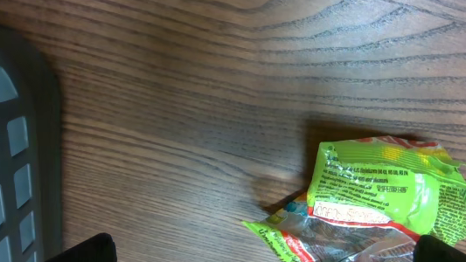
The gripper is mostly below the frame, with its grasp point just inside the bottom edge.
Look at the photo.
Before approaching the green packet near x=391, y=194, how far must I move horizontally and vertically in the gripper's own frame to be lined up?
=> right by 0.075m, down by 0.022m
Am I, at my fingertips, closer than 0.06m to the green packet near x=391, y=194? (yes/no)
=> no
